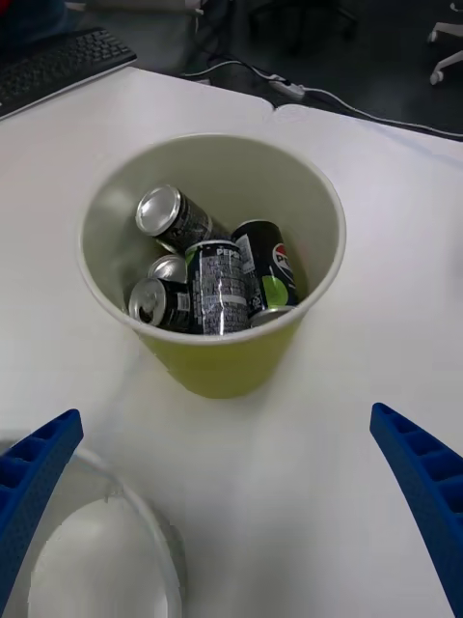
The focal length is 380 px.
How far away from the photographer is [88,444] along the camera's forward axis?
0.436m

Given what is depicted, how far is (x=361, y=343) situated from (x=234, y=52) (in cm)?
255.9

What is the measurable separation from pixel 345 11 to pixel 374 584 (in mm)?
3099

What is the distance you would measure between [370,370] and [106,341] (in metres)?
0.340

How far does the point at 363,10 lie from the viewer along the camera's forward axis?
2.541m

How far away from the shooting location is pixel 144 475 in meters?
0.421

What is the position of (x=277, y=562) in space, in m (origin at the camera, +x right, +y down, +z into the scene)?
(0.048, 0.254, 0.379)

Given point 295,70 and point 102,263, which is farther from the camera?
point 295,70

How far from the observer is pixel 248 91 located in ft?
7.272

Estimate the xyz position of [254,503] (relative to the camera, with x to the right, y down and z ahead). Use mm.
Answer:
(26, 207, 405)

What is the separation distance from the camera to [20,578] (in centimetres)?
36.9

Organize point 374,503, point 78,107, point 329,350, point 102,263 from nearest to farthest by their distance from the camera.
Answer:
point 102,263 → point 374,503 → point 329,350 → point 78,107

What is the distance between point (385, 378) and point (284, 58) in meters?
2.497

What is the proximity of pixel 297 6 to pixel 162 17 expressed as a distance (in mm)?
1300

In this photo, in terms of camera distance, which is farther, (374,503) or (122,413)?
(122,413)

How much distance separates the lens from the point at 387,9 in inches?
99.27

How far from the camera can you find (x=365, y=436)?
434mm

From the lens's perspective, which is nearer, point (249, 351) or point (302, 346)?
point (249, 351)

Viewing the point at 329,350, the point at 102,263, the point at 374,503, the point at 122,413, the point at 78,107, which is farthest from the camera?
the point at 78,107

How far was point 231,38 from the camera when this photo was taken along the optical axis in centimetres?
248.9

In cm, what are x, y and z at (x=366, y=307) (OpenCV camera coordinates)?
(18.4, -0.5, 51.2)

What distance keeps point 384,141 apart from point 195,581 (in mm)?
710

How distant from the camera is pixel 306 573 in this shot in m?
0.374
